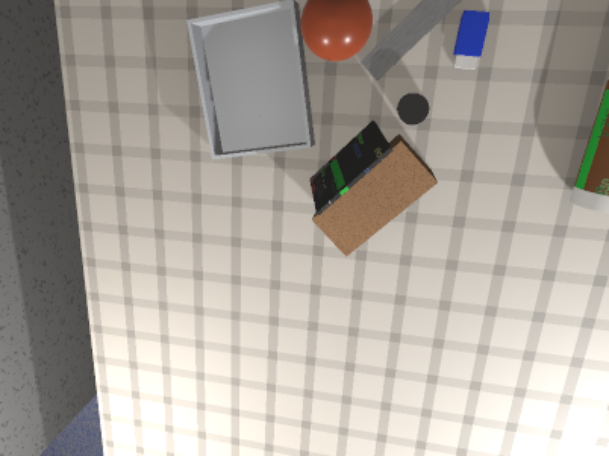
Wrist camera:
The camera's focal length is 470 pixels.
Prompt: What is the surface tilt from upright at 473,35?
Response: 90 deg.

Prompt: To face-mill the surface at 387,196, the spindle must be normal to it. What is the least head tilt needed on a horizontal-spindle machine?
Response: 90 deg.

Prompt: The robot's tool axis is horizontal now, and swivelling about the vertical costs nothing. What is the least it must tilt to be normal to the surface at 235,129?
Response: 90 deg.

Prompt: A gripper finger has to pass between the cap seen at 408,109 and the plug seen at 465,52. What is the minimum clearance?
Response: 3.7 cm.

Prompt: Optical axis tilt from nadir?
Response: 19 deg.

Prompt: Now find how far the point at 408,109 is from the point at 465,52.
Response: 7.3 cm.

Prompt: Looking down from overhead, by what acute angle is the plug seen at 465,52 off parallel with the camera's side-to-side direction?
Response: 83 deg.

